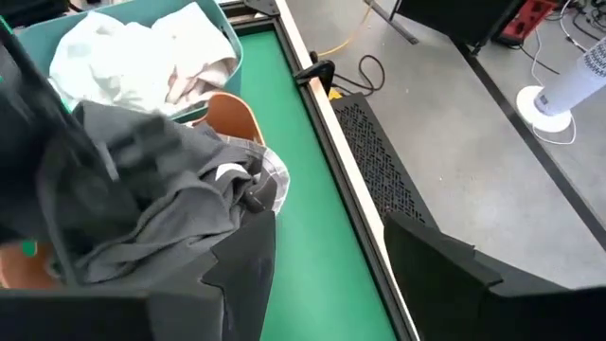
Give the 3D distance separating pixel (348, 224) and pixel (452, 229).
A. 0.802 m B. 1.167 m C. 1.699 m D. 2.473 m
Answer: B
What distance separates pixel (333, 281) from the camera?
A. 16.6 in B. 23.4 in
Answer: A
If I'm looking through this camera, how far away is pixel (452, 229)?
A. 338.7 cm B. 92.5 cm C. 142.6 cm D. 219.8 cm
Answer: C
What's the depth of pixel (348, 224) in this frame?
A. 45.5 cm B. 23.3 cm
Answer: A
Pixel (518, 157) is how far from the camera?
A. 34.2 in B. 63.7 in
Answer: B
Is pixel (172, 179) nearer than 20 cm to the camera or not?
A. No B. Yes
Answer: A
